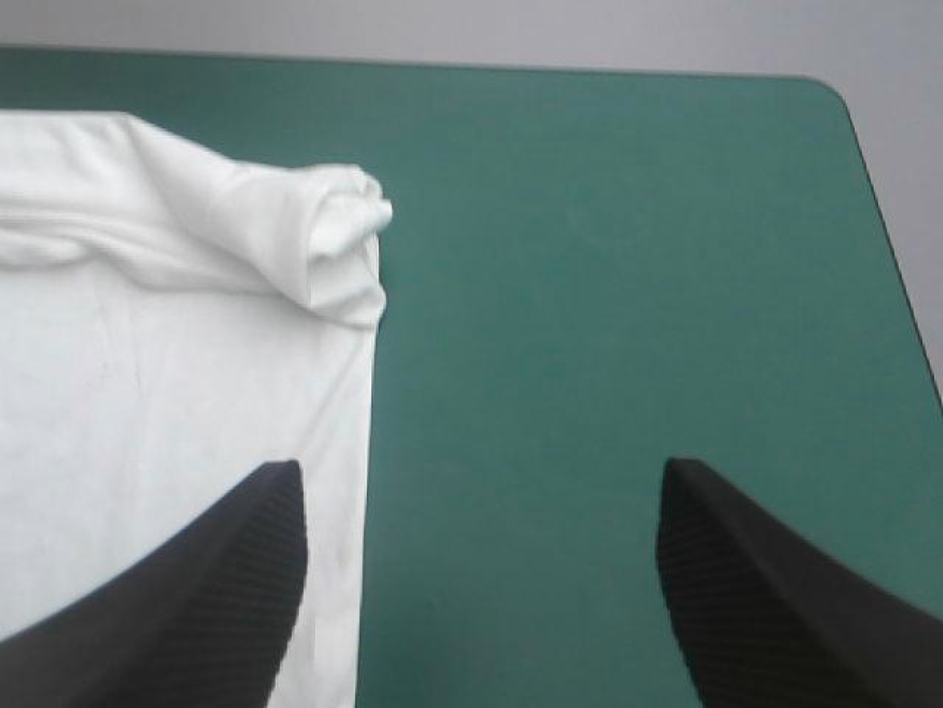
Centering the tool tip on the plain teal-green cover seen at (640, 272) calls for a sideways translation of 11.5 cm to the right.
Depth-wise, along the approach, the plain teal-green cover seen at (640, 272) lies in front of the fingers by 37.9 cm.
